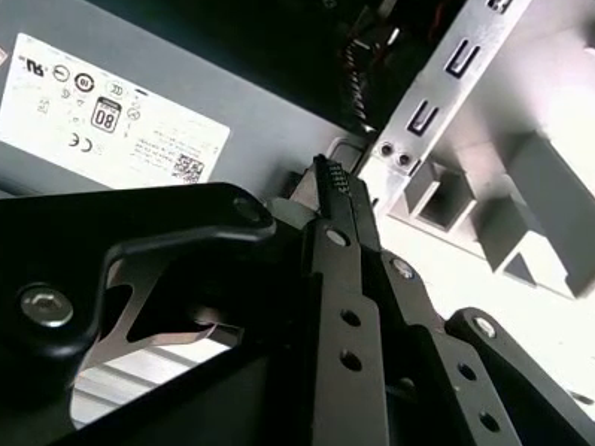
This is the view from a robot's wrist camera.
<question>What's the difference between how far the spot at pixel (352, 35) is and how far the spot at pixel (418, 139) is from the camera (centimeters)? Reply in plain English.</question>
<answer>The spot at pixel (352, 35) sits 10.5cm further back.</answer>
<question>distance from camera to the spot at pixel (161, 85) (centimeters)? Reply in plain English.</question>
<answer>Looks like 20.3cm.</answer>
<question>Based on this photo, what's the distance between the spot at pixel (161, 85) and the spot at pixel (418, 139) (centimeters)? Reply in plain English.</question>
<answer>Around 8.9cm, point to point.</answer>
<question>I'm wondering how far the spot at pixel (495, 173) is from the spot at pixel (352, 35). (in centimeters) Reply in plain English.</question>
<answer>Straight line: 14.4cm.</answer>
